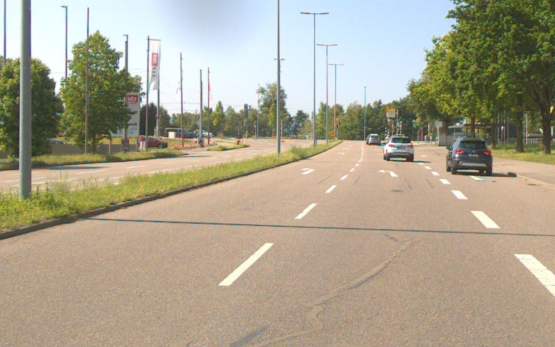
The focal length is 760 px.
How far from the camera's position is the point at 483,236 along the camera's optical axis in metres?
11.7

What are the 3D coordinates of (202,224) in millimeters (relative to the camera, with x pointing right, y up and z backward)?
(-1227, -793, -12781)

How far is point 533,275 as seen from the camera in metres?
8.53

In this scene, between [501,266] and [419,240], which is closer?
[501,266]

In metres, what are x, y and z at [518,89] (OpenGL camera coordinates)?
(19.52, 6.49, -60.22)

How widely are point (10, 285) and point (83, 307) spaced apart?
49.1 inches

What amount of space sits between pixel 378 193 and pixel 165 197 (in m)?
5.67

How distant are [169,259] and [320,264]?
181 cm

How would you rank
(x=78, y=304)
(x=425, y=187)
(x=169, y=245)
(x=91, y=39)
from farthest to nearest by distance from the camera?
(x=91, y=39)
(x=425, y=187)
(x=169, y=245)
(x=78, y=304)

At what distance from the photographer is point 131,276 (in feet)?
27.0

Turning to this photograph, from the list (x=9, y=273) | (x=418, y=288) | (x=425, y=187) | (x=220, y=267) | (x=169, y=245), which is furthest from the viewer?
(x=425, y=187)

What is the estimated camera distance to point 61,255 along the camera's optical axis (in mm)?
9482

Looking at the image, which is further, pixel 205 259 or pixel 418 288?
pixel 205 259

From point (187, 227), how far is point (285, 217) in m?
2.27

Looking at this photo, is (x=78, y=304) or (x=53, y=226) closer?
(x=78, y=304)

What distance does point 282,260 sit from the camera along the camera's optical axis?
938cm

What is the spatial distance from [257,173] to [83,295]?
21202 mm

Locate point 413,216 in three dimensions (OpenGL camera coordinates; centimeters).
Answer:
(260, -79, -1440)

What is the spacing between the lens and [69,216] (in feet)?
41.8

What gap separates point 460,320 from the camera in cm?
645

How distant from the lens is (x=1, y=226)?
36.1 ft

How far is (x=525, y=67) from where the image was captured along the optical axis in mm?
46786

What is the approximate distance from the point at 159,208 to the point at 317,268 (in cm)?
705
